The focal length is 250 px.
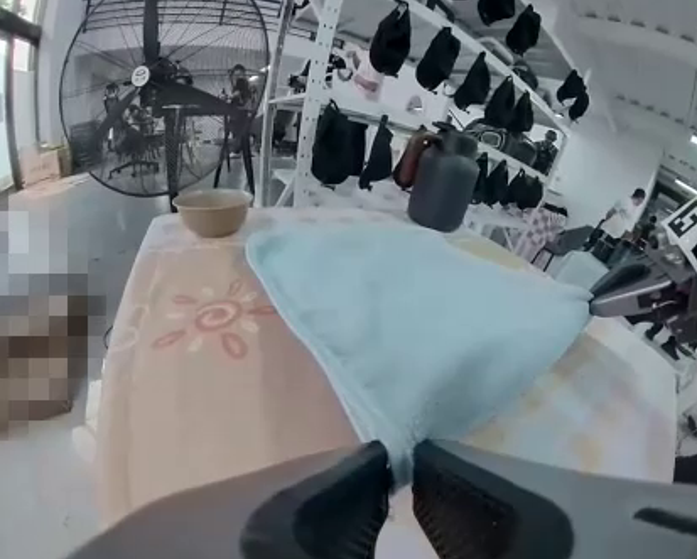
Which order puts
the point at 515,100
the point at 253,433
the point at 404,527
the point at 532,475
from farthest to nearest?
1. the point at 515,100
2. the point at 253,433
3. the point at 404,527
4. the point at 532,475

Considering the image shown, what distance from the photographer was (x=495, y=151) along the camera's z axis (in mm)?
1227

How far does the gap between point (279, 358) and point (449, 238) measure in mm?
459

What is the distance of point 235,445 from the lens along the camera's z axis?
128 mm

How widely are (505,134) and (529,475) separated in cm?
194.8

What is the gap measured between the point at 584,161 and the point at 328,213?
19.029 feet

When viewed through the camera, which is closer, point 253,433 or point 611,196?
point 253,433

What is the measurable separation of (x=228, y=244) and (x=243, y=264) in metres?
0.07

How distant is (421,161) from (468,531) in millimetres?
589

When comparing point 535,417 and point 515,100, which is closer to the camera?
point 535,417

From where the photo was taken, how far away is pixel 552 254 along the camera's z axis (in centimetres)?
222.3

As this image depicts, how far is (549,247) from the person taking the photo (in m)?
2.18

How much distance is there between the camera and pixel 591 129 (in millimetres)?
3216

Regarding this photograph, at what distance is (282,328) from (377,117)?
930 mm

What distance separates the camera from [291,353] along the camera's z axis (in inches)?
7.76

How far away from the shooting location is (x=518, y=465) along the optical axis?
0.06 metres

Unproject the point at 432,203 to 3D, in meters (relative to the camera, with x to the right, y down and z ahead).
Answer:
(0.180, -0.170, 0.532)

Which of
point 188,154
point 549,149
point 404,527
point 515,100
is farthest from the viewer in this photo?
point 549,149

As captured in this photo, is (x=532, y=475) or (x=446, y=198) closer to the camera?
(x=532, y=475)

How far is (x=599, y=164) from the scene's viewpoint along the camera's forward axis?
127.50 inches

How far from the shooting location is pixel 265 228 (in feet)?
1.36

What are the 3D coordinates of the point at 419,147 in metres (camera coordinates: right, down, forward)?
(0.136, -0.273, 0.485)

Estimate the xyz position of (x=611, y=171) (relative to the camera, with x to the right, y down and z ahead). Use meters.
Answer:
(4.660, -2.233, 3.071)
